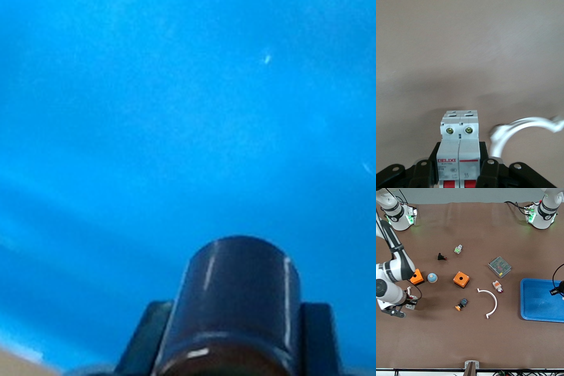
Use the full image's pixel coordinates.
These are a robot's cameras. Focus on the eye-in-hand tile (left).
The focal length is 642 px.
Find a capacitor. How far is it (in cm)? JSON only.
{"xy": [228, 345], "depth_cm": 12.0}
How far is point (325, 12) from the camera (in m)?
0.24
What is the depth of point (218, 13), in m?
0.24
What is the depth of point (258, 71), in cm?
24.4
